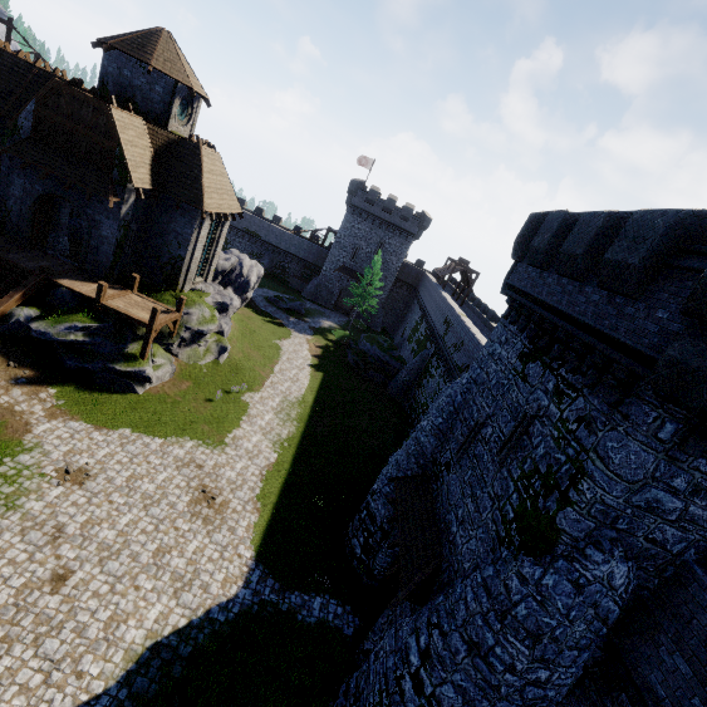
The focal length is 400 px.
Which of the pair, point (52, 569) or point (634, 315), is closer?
point (634, 315)

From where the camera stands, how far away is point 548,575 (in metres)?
8.55

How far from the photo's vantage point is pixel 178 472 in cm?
1858

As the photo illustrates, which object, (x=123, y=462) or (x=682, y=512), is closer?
(x=682, y=512)

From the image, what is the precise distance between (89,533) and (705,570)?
1809cm

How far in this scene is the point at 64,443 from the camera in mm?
17245

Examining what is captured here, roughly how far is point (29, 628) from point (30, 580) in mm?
1531

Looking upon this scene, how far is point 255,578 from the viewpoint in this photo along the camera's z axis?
15.7 metres

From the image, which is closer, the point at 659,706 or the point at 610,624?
the point at 659,706

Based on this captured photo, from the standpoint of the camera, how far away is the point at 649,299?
8.37 metres

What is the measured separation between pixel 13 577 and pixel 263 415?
1503 cm

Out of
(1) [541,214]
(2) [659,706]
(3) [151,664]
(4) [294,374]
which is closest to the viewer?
(2) [659,706]

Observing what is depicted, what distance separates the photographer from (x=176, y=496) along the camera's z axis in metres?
17.3

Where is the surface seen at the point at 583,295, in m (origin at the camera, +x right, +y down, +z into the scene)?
(6.10, -1.51, 10.78)

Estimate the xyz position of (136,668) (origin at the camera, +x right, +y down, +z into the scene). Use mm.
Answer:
(-6412, 9322, 11461)

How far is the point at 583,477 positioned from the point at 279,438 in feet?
61.7

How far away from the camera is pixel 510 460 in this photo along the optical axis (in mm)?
11404

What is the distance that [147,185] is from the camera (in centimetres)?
2334

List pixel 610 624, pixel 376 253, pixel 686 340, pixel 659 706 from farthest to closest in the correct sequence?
pixel 376 253, pixel 610 624, pixel 659 706, pixel 686 340

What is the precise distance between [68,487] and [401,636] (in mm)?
13551

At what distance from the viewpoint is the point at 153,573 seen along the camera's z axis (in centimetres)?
1398

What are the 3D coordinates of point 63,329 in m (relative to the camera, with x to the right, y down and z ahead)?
(-14.40, -1.14, 19.88)

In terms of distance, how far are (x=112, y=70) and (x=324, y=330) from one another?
96.8ft
